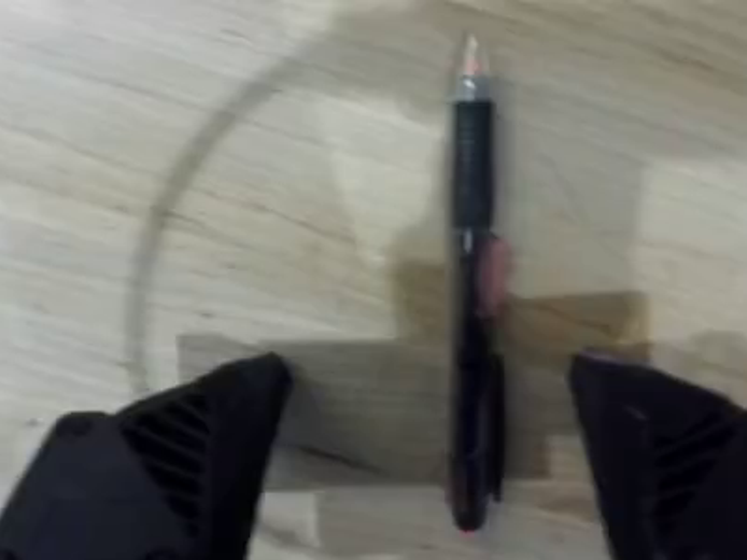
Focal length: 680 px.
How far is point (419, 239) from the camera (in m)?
0.199
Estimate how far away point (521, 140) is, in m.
0.192
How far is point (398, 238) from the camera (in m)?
0.200
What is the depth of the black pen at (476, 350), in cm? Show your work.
Real span ≈ 14.1 cm
Edge pixels: (475, 529), (478, 45)
Span in the image = √((478 − 475)² + (529 − 45)²) = 484 px
Depth = focal length × real span ÷ span in the image = 680 × 14.1 ÷ 484 = 19.8 cm
